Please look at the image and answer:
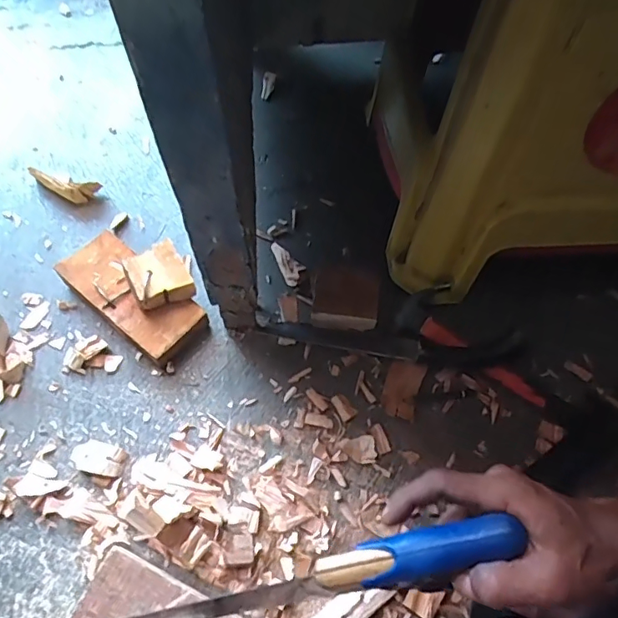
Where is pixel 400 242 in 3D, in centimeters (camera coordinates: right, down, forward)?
(10.7, -7.8, 61.9)

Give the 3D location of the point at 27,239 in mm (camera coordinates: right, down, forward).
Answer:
(-358, -89, 675)

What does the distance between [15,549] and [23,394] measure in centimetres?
15.7

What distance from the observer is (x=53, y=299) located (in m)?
0.63

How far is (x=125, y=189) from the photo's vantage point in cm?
71.1

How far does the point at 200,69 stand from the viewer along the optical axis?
1.080 ft

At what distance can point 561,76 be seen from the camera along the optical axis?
0.40 m

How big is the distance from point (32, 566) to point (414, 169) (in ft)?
1.79

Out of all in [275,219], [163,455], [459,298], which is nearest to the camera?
[163,455]

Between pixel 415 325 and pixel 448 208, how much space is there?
13.4cm

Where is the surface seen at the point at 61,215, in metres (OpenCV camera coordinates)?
(-0.323, -0.123, 0.691)

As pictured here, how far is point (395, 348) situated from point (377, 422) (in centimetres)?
8.4

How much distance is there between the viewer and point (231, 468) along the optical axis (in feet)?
1.81

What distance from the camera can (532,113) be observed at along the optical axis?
1.414 ft

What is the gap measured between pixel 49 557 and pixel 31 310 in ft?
0.91

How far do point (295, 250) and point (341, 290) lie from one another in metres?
0.10

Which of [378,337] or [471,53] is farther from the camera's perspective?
[378,337]

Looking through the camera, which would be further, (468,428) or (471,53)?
(468,428)

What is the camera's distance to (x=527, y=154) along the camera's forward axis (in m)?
0.47

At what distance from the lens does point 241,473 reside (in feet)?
1.81

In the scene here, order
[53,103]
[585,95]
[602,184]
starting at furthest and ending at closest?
[53,103] > [602,184] > [585,95]

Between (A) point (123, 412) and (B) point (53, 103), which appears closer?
(A) point (123, 412)

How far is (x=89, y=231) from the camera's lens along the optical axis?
68.0 cm
